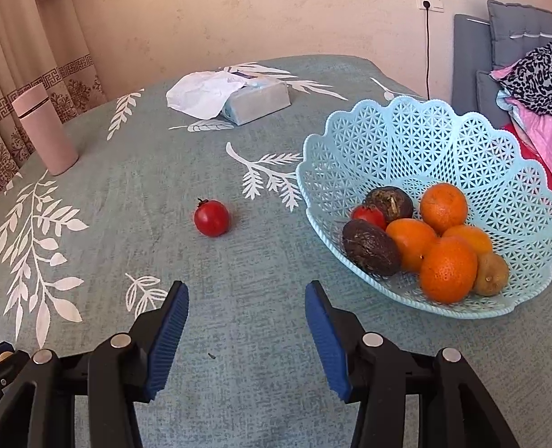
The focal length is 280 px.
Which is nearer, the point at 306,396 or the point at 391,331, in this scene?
the point at 306,396

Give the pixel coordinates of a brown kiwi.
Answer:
(490, 275)

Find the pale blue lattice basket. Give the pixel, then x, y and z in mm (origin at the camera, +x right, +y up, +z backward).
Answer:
(427, 140), at (155, 82, -240)

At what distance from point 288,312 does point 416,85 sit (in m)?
1.432

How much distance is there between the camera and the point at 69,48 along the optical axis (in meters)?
0.684

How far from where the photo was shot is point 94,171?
33.1 centimetres

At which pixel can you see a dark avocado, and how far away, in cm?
(371, 248), 14.2 cm

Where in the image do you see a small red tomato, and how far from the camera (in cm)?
(211, 218), 21.7 cm

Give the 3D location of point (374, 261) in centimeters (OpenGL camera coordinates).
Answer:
(5.4, -2.0, -14.4)

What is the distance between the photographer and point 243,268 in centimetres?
20.3

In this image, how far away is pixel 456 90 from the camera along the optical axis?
113.1cm

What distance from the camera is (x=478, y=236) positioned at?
0.498 ft

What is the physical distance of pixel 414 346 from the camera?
0.144 m

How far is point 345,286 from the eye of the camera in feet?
0.598

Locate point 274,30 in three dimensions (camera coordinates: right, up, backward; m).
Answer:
(0.016, 0.767, -0.911)

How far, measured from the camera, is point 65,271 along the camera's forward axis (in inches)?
8.41

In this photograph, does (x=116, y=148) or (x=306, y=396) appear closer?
(x=306, y=396)

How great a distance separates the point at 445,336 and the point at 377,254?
0.256 feet

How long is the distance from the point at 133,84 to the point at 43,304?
1067mm

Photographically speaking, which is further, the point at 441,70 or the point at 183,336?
the point at 441,70

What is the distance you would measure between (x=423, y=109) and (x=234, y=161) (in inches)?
8.35
